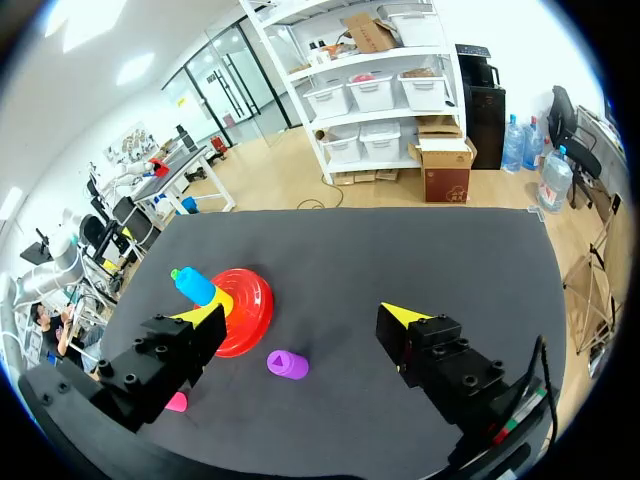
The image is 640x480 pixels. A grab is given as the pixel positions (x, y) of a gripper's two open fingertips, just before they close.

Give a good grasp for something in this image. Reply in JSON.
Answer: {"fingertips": [[284, 384], [296, 347]]}

